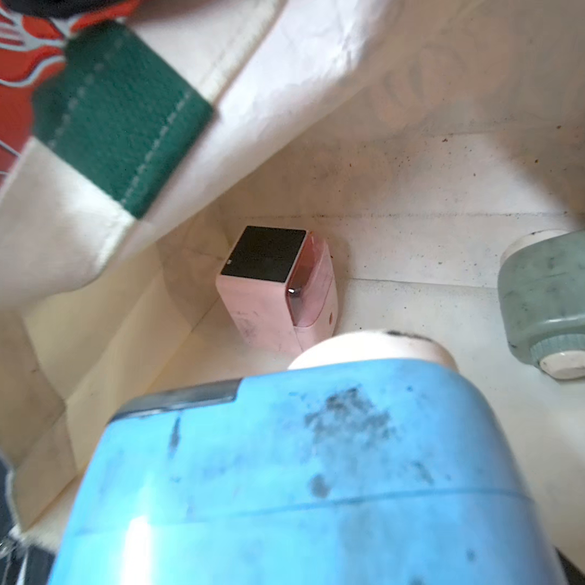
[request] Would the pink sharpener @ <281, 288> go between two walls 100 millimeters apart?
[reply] Yes.
